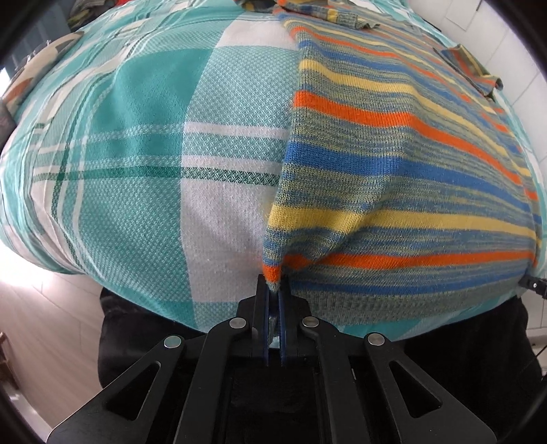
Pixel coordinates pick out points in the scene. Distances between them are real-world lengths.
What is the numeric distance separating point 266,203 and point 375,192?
1.97 inches

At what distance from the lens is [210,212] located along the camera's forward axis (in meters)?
0.092

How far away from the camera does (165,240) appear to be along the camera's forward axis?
9.4cm

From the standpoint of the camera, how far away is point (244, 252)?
98 mm

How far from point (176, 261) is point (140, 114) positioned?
8.1 cm

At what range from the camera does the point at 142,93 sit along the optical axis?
8.5 cm

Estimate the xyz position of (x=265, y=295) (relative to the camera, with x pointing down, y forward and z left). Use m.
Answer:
(0.032, 0.093, 0.002)

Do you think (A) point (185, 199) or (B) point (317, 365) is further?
(A) point (185, 199)

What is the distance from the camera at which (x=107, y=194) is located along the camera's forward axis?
3.42 inches

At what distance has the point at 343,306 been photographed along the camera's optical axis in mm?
107

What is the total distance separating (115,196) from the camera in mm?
88

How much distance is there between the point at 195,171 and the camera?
0.089 metres

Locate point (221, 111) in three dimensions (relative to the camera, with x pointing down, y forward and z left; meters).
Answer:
(-0.054, 0.087, 0.023)

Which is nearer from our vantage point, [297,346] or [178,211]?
[297,346]

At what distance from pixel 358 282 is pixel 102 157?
157mm

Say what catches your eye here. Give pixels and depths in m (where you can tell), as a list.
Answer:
- striped knit garment (392,164): 0.083 m
- bed (251,33)

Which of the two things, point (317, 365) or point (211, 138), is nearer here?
point (317, 365)

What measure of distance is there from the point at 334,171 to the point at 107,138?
122mm
